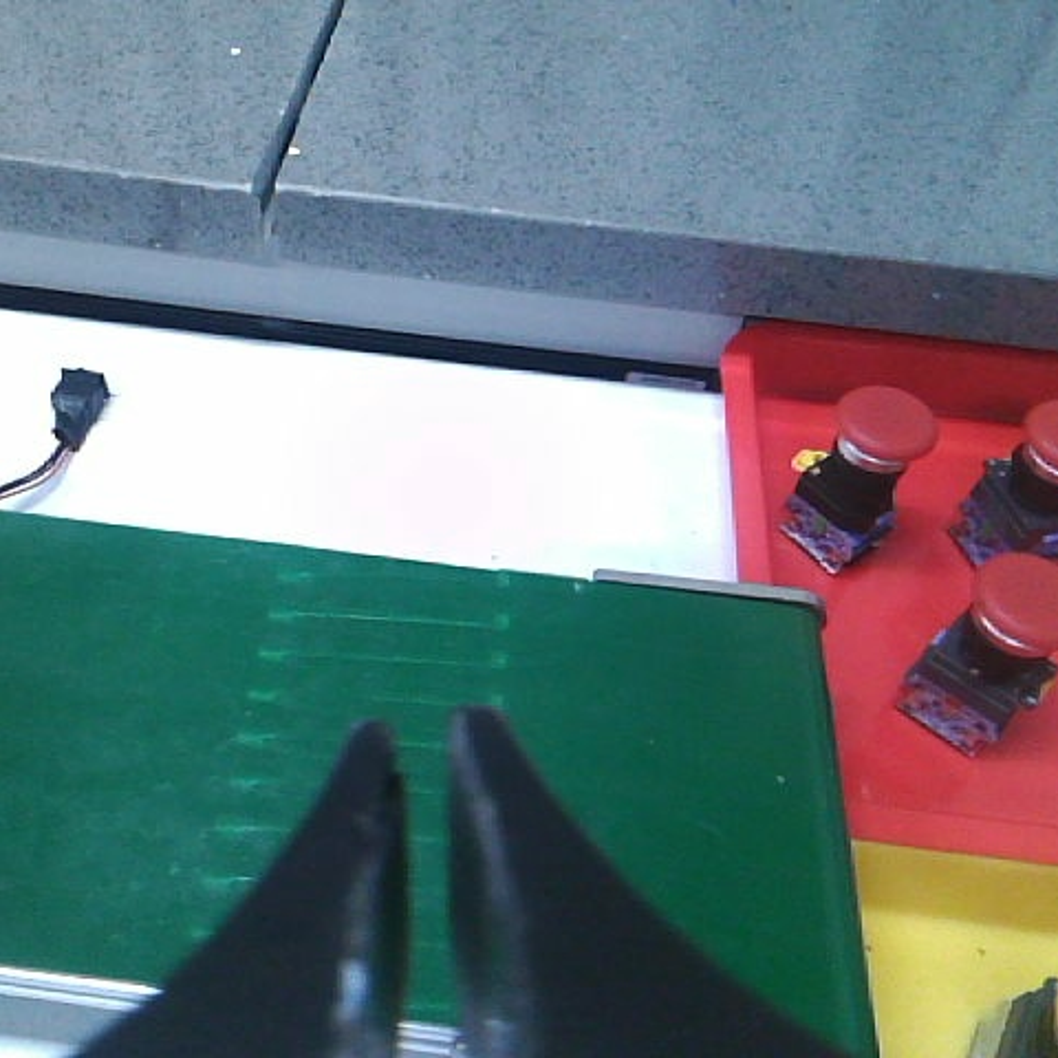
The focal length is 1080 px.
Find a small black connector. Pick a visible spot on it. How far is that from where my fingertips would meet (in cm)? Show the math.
Where the fingertips would meet: pixel (442, 801), depth ≈ 11.7 cm
Small black connector: pixel (80, 395), depth ≈ 49.4 cm
Forward = object depth − fingertip depth = 49.4 − 11.7 = 37.7 cm
Right of the fingertips ≈ -15.5 cm
Down from the fingertips ≈ -8.1 cm
Total distance = √(forward² + right² + down²) = √(37.7² + (-15.5)² + (-8.1)²) = 41.6 cm
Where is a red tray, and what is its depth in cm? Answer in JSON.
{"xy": [1041, 794], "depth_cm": 39.6}
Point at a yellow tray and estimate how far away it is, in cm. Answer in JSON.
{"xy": [966, 931], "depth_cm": 36.6}
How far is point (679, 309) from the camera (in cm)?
48.5
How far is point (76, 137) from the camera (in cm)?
48.0
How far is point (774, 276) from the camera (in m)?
0.46
